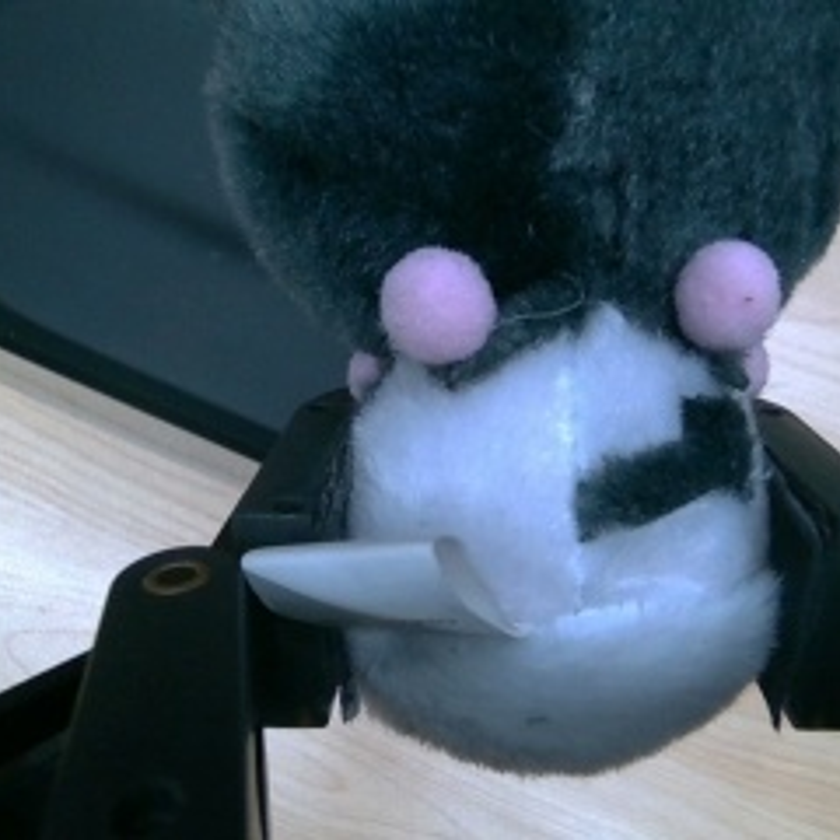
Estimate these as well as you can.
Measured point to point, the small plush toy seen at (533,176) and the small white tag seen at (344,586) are 4 centimeters apart.
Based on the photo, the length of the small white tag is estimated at 2 centimeters.
